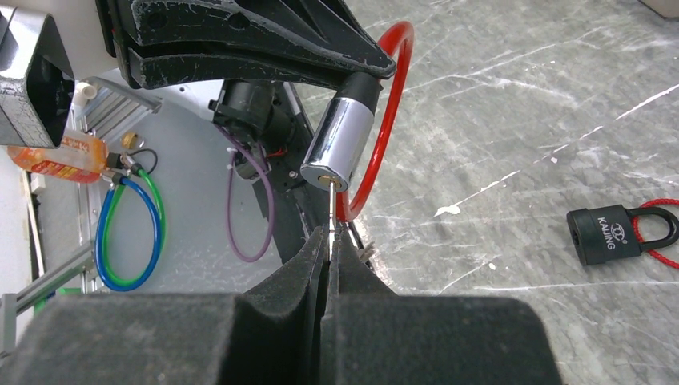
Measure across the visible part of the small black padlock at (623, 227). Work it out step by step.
Actual span: about 5.0 cm
Opposite edges: (620, 206), (628, 256)
Span in the image = sqrt((628 - 620)^2 + (256 - 206)^2) = 51 px
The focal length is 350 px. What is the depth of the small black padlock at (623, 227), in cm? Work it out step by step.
Distance from the camera = focal length * actual span / span in the image = 350 * 5.0 / 51 = 34.3 cm
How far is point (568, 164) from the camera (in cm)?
39.5
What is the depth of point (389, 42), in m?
0.22
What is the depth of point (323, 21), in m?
0.18
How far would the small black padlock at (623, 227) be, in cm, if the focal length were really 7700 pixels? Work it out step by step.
Distance from the camera = focal length * actual span / span in the image = 7700 * 5.0 / 51 = 754.9 cm
